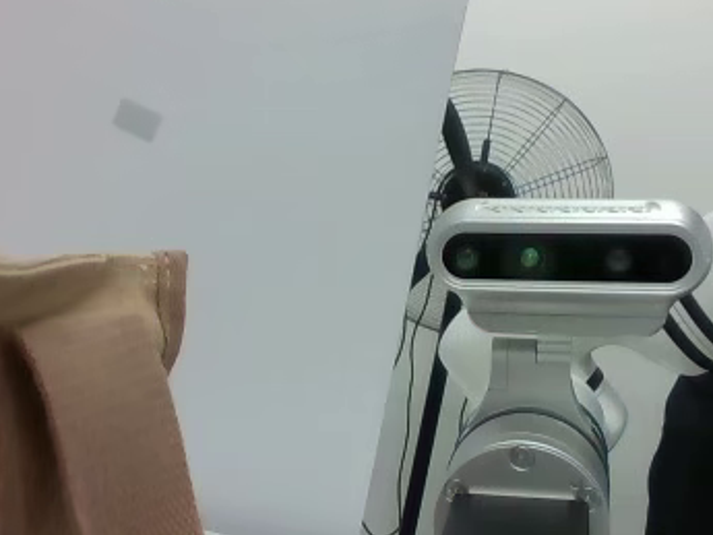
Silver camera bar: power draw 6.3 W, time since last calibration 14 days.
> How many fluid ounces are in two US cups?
16 fluid ounces
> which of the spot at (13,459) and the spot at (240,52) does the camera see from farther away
the spot at (240,52)
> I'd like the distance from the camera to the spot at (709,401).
1.007 metres
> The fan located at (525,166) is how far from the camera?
1.926 metres
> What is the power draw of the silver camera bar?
6.3 W
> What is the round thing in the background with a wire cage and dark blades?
It is an electric fan.
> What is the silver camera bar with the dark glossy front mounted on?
It is mounted on a silver and white robot arm.
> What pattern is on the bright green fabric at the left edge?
The fabric is plain brown, not green
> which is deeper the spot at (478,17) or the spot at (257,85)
the spot at (478,17)
